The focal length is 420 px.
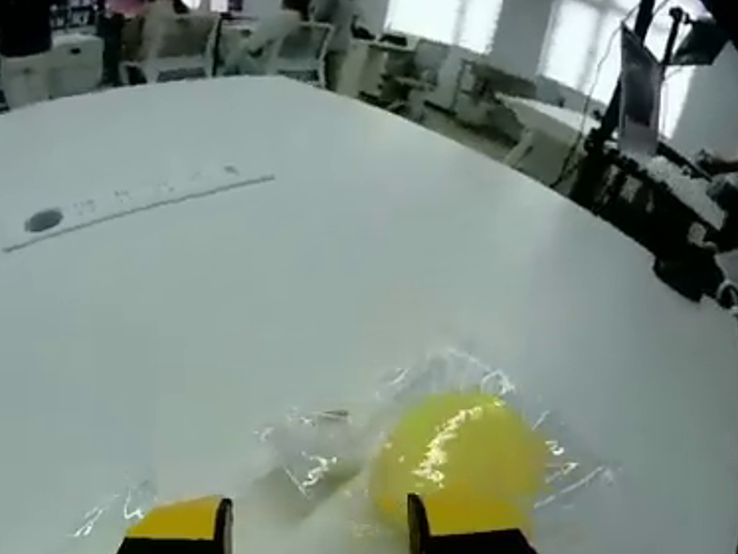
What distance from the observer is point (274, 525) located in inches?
6.23

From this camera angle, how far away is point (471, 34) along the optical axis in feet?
14.35

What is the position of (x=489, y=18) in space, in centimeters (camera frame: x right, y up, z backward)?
(151.4, 306.9, -417.3)

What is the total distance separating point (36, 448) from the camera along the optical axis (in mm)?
147

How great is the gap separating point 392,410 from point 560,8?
5.10 meters

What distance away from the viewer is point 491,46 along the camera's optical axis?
14.073 ft

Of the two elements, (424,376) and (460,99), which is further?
(460,99)

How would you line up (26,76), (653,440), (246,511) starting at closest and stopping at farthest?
1. (246,511)
2. (653,440)
3. (26,76)

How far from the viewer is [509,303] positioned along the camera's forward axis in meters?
0.35

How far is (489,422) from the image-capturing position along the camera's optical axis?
187mm

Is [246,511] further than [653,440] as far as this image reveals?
No

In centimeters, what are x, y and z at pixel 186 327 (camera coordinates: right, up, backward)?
(-11.3, -3.1, -24.3)

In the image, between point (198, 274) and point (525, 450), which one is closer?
point (525, 450)

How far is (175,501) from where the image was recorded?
0.15m

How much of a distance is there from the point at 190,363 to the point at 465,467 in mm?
159

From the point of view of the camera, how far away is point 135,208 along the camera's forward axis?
1.128 feet

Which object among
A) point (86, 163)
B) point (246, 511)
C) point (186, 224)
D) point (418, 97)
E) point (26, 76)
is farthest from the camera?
point (418, 97)

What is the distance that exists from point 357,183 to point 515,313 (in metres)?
0.24

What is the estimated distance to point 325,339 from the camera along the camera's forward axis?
0.26 m

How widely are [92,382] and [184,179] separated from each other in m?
0.28

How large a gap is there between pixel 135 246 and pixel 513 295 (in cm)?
32.1

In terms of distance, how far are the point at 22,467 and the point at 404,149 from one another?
24.87 inches

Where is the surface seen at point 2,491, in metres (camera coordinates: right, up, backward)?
(-0.171, -0.100, -0.121)
